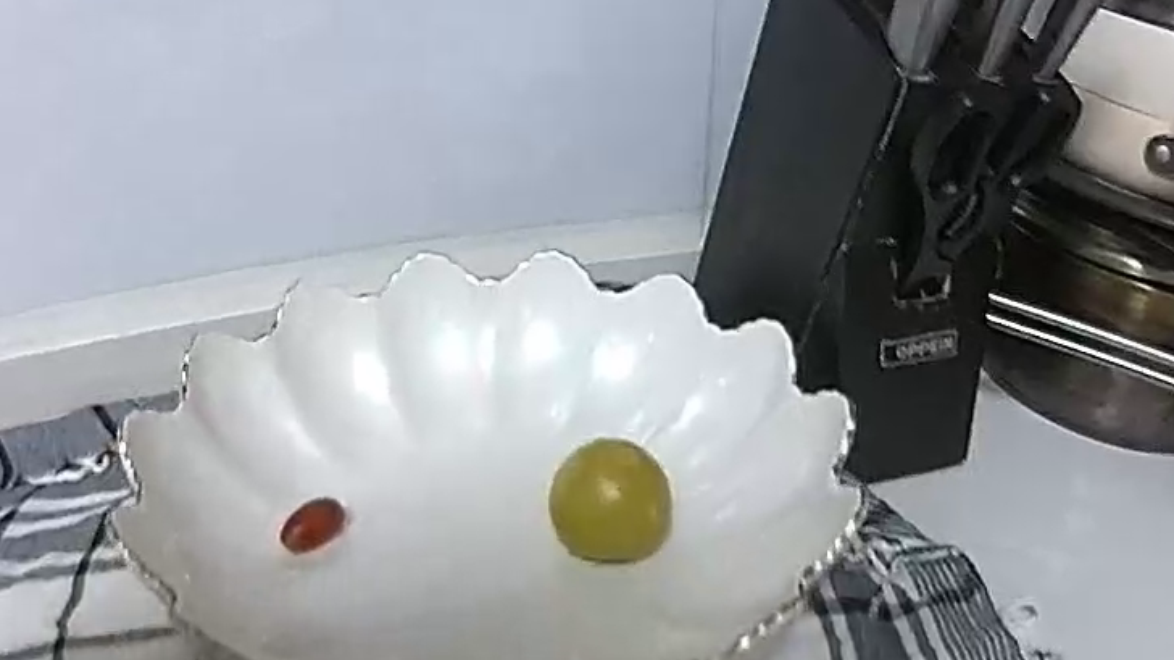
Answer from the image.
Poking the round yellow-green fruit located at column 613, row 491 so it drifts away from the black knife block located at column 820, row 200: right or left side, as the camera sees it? right
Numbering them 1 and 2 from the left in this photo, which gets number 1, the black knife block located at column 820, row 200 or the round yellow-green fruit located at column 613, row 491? the round yellow-green fruit
